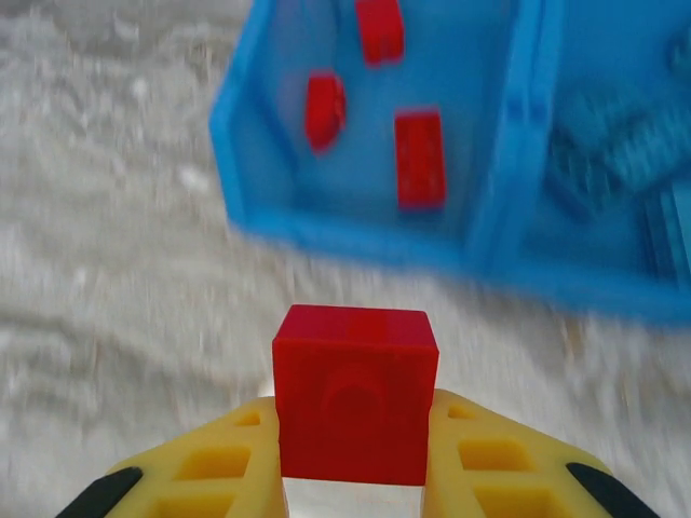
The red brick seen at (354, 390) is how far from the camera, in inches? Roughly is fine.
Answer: Maybe 3 in.
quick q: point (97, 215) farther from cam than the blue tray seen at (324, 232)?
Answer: Yes.
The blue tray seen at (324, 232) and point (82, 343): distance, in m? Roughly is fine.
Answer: I'd say 0.21 m.
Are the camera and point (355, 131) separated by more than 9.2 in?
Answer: Yes.
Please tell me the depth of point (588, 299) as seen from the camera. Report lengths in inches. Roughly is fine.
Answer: 9 in.
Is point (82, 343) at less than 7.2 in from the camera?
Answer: No.
